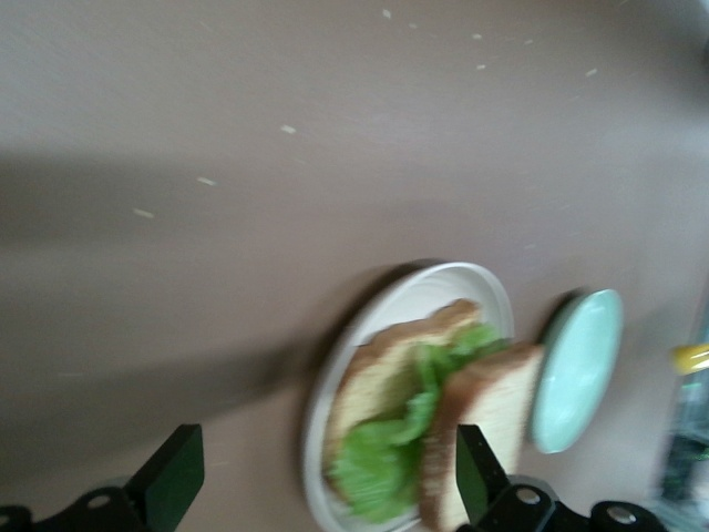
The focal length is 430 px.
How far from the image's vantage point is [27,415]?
16.3 cm

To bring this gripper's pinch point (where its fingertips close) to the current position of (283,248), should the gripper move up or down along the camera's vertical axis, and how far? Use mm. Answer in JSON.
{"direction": "up", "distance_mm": 74}

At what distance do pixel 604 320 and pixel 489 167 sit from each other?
0.341 meters

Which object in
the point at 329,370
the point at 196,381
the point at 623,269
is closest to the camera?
the point at 196,381

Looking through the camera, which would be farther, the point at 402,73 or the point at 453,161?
the point at 453,161

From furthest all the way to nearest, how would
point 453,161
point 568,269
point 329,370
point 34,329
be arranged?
point 568,269
point 453,161
point 329,370
point 34,329

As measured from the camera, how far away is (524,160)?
36.3 centimetres

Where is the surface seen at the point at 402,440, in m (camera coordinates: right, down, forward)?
(0.028, 0.106, 0.268)

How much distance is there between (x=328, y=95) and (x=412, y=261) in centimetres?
12.3

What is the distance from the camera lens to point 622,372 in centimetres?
74.7

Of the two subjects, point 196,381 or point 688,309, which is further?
point 688,309

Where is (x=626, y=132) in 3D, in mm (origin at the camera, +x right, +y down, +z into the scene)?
(319, -164, 505)

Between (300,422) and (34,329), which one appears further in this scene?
(300,422)

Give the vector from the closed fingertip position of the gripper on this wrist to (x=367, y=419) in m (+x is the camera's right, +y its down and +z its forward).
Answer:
(0.016, 0.029, 0.099)

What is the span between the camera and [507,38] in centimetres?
31.1

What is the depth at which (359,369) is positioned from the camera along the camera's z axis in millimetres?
251

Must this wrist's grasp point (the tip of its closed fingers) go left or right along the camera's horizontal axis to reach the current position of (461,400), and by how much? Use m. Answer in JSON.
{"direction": "right", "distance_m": 0.072}

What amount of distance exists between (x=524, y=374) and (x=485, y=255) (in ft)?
0.360

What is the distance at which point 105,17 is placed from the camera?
152 millimetres

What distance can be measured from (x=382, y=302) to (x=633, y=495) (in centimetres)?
124.4

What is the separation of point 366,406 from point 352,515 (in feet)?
0.297

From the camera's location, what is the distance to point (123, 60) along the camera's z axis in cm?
15.9

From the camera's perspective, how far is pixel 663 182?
0.655 m

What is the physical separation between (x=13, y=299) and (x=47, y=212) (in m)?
0.033

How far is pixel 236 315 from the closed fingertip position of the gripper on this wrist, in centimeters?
8.1

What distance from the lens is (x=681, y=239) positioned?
0.826m

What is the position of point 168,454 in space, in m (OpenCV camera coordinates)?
(-0.056, 0.055, 0.127)
